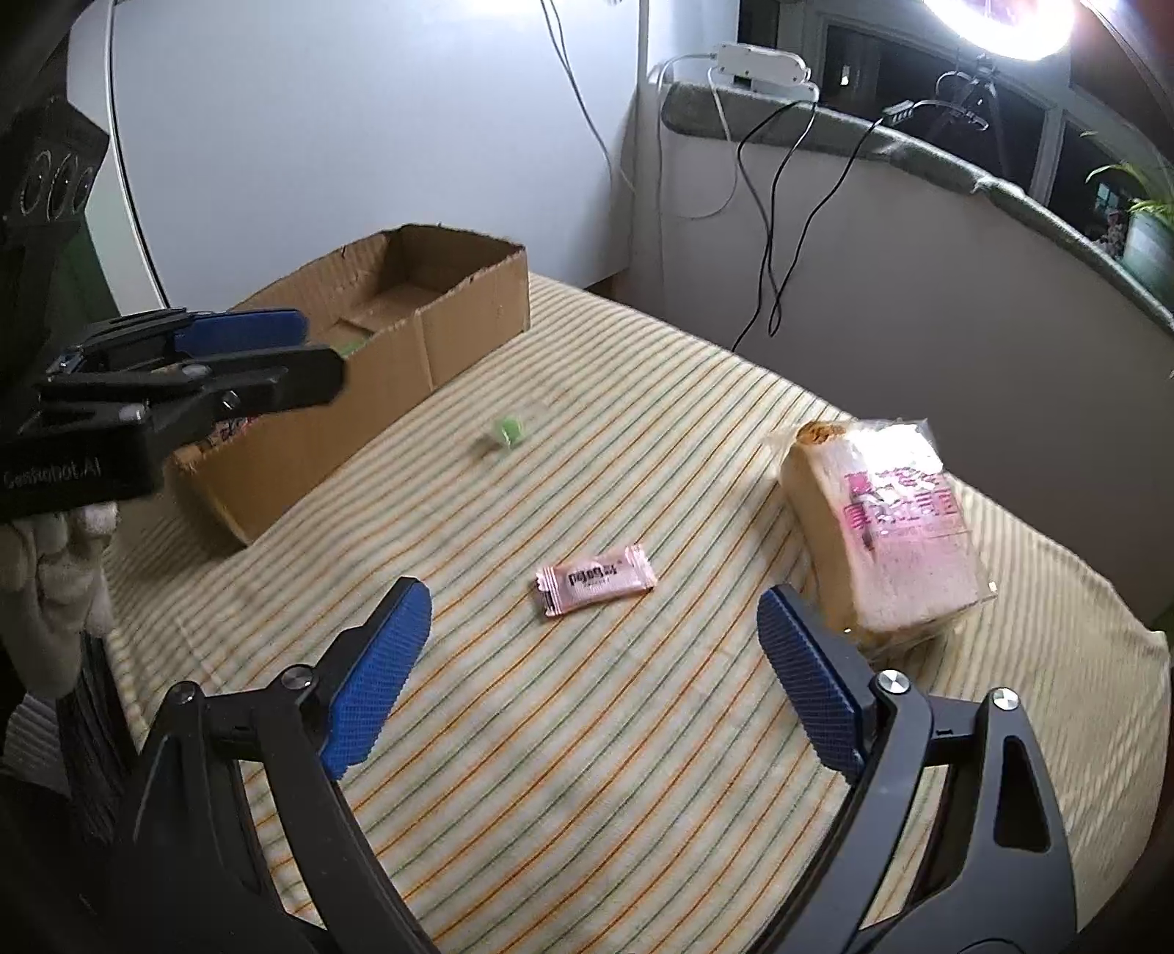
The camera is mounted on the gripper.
[request] What's the distance from my viewpoint to the bagged bread loaf at (x=888, y=529)?
1. 6.2 cm
2. 25.3 cm
3. 9.9 cm
4. 15.8 cm
[reply] 4.
[request] Estimate the actual length of the pink wrapped snack at (x=594, y=579).
1. 8.9 cm
2. 5.0 cm
[reply] 2.
[request] Out of the table at (x=660, y=770) and the small green candy at (x=507, y=430), which is closer in?
1. the table
2. the small green candy
[reply] 1.
[request] Distance from camera: which is greater, the cardboard box at (x=439, y=323) or the pink wrapped snack at (x=594, y=579)?
1. the pink wrapped snack
2. the cardboard box
[reply] 2.
[request] Estimate, in the real 3D scene, the distance from the bagged bread loaf at (x=888, y=529) to the cardboard box at (x=439, y=323).
1. 25.1 cm
2. 5.7 cm
3. 2.7 cm
4. 12.0 cm
[reply] 1.
